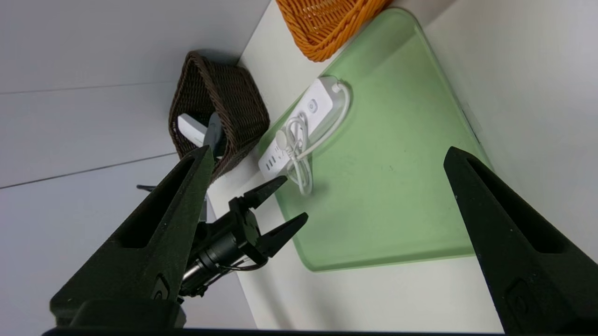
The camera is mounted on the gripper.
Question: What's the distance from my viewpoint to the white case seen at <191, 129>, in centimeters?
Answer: Roughly 66.1 cm.

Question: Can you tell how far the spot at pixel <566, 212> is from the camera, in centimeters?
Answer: Depth: 24.2 cm.

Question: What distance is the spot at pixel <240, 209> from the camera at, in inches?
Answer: It's roughly 16.9 in from the lens.

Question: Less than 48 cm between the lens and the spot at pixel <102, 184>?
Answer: No

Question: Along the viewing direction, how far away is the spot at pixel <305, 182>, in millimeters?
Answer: It's about 496 mm away.

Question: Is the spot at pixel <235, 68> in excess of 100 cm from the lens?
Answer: No

